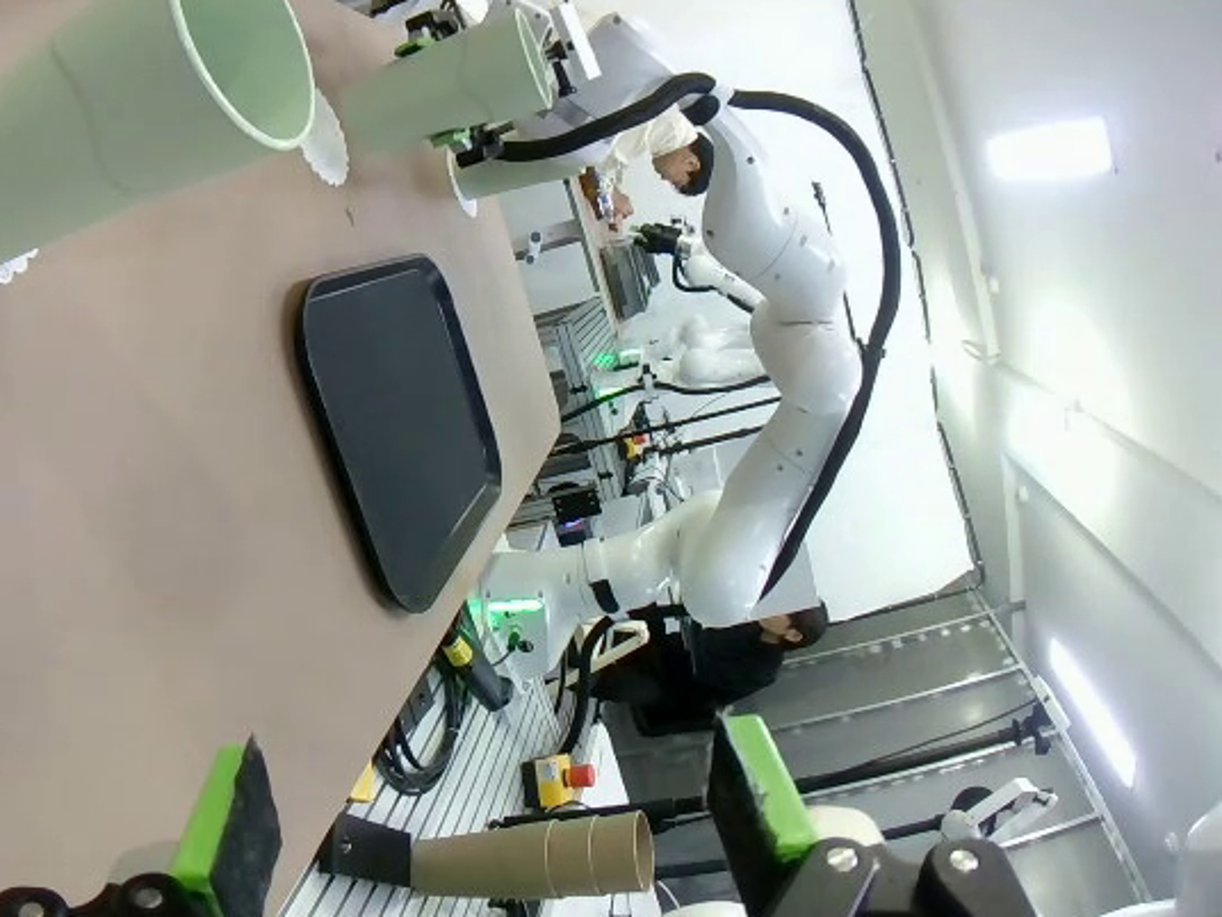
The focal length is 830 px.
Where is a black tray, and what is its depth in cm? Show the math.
Position in the image: (388, 375)
Edge pixels: (355, 269), (452, 571)
Apparent size = sqrt((452 - 355)**2 + (571 - 269)**2) = 317 px
True size ~ 26.6 cm
Depth = focal length * true size / apparent size = 830 * 26.6 / 317 = 69.6 cm
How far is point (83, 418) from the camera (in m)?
0.346
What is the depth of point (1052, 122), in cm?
269.6
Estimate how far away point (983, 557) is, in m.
4.180
